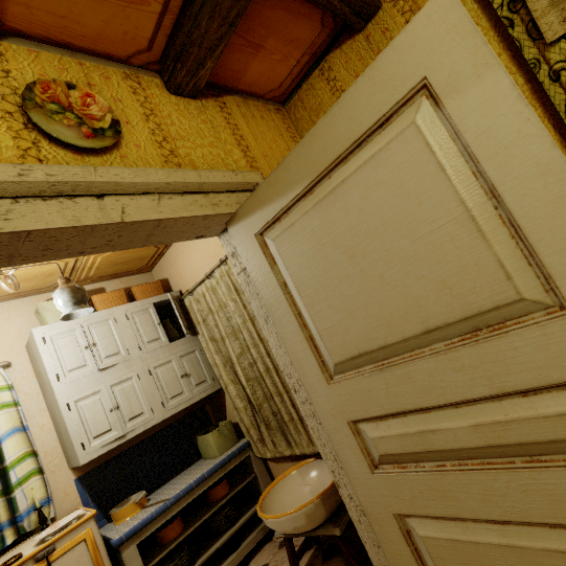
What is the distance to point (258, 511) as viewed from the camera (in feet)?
7.56

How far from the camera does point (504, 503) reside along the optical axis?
0.97m

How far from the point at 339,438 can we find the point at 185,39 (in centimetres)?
180

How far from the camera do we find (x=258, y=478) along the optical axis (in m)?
3.18

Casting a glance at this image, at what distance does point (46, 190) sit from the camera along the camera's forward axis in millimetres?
1016

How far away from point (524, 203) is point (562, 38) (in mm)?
901

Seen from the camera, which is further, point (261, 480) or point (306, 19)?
point (261, 480)

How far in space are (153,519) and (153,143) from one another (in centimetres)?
261

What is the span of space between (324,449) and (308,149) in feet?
4.08

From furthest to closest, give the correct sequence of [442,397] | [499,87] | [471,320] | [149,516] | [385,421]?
1. [149,516]
2. [385,421]
3. [442,397]
4. [471,320]
5. [499,87]

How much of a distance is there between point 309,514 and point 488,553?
4.23ft

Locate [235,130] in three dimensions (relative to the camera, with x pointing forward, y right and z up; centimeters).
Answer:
(179, -25, 82)

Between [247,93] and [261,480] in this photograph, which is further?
[261,480]

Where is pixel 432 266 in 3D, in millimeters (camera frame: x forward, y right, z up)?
(957, 436, 49)

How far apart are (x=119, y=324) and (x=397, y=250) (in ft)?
9.32

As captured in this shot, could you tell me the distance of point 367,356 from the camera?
1188 millimetres

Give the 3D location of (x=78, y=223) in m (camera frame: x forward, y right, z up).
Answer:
(1.05, -0.63, 0.18)

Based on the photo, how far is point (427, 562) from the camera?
1227mm

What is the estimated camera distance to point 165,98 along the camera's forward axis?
61.6 inches

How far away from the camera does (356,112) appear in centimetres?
101

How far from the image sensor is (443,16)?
80cm

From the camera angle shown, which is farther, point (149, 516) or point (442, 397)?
point (149, 516)

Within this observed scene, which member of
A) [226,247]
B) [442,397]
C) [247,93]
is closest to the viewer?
[442,397]
